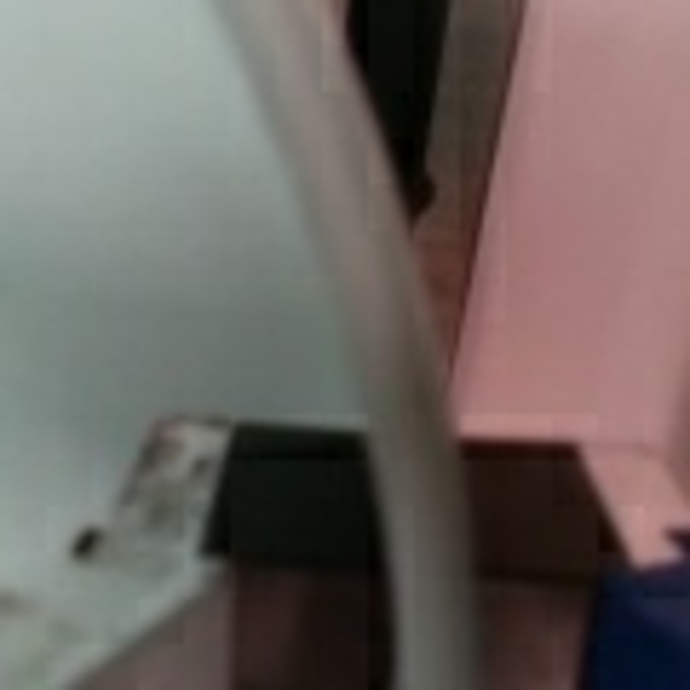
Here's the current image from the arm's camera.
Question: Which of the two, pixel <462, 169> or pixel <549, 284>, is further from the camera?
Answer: pixel <549, 284>

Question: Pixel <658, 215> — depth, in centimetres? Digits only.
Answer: 20.9

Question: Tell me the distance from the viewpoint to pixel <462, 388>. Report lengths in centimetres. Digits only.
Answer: 21.8

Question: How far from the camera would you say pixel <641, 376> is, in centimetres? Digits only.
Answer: 22.0

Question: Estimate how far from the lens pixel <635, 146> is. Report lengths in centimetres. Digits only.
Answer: 20.4

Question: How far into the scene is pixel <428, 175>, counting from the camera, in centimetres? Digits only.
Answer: 16.2

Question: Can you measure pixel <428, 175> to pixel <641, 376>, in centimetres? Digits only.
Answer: 9.0

